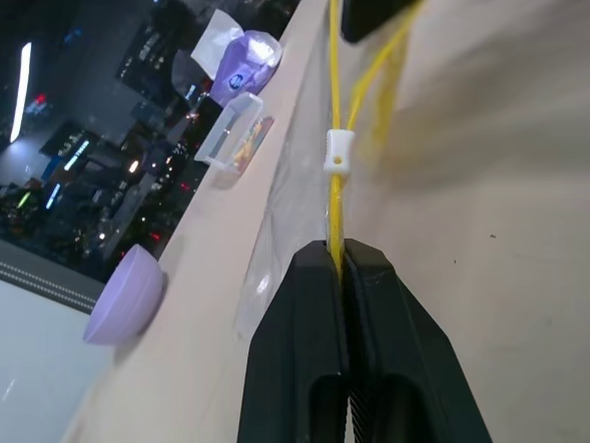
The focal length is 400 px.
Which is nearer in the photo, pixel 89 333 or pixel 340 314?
pixel 340 314

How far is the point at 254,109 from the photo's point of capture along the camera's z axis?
0.51m

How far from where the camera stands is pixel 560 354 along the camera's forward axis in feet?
0.36

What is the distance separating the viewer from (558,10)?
0.18 metres

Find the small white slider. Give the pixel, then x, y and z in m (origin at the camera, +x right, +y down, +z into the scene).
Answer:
[336, 150], at (0.010, -0.017, 0.096)

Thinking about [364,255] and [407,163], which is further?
[407,163]

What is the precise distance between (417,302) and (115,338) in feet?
1.51

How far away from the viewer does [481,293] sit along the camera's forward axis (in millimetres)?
140

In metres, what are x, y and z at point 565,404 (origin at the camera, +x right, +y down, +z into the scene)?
(0.071, 0.048, 0.104)

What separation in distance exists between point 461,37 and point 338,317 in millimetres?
227

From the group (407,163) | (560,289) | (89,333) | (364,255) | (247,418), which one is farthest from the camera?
(89,333)

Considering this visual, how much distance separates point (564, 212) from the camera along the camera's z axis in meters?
0.13

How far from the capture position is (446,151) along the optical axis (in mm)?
192

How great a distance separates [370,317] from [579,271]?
8.8cm

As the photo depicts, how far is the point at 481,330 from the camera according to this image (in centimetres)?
13.3

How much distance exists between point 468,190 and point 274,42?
1.755 ft

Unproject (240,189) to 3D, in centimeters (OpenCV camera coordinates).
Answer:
(-6.5, -3.7, 47.4)

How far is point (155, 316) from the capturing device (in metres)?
0.49
